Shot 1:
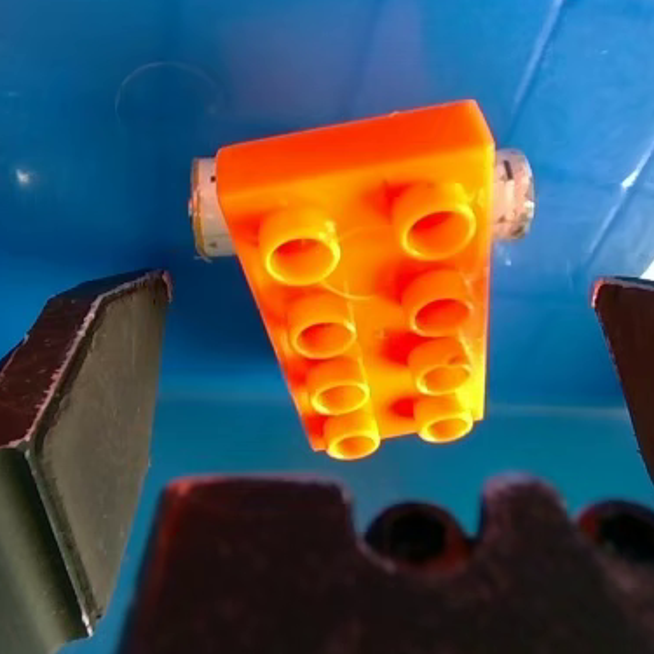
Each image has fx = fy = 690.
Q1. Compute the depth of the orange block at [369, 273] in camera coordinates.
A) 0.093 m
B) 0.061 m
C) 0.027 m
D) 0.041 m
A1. A)

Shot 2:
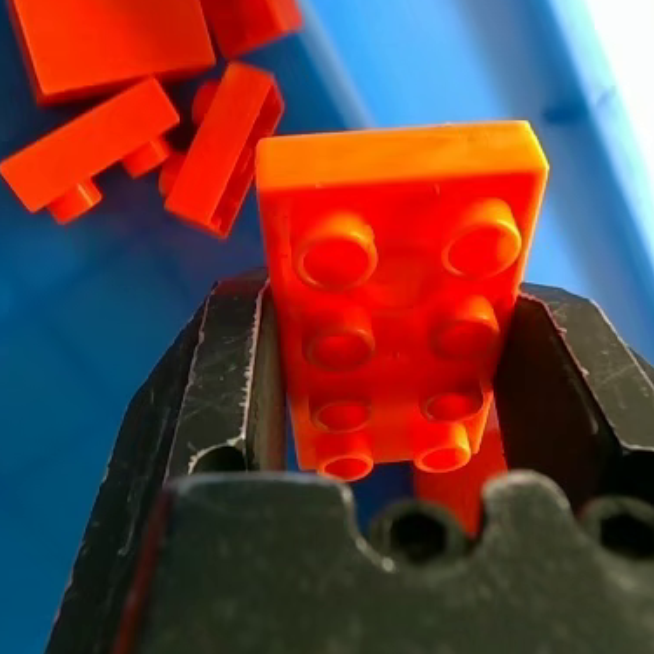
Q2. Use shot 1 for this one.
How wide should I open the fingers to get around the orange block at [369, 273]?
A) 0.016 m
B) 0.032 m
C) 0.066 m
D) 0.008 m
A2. B)

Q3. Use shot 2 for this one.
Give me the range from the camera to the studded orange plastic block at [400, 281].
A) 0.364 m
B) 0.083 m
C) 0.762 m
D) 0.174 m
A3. B)

